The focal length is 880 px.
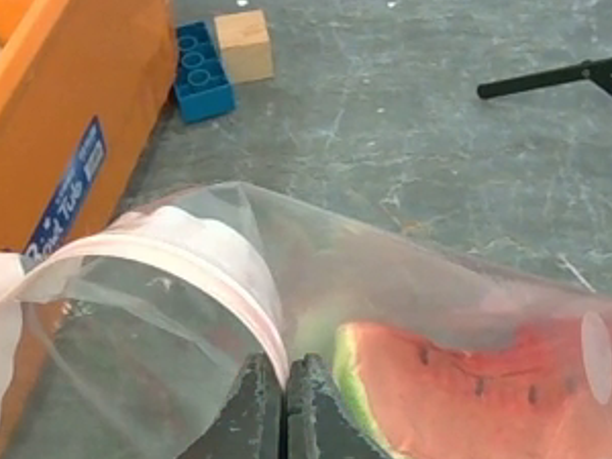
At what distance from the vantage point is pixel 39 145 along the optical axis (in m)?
0.342

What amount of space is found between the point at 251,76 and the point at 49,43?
0.219 meters

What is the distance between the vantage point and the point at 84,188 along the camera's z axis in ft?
1.304

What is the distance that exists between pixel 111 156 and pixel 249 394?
32.4 centimetres

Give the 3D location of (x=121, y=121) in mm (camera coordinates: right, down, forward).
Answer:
(-90, -52, 429)

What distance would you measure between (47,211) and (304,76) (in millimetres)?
221

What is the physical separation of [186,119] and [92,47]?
0.140 meters

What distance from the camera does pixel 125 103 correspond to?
427 millimetres

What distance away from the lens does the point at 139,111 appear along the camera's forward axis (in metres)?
0.454

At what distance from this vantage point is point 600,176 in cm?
47.5

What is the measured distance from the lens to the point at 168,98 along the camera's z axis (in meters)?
0.527

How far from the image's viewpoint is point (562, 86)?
519 mm

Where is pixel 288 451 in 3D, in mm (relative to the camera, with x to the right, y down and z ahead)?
(-2, 26, 103)

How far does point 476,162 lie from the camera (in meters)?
0.487

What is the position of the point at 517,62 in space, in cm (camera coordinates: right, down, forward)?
(12.6, -10.0, 53.4)

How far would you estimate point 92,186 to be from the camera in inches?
16.08
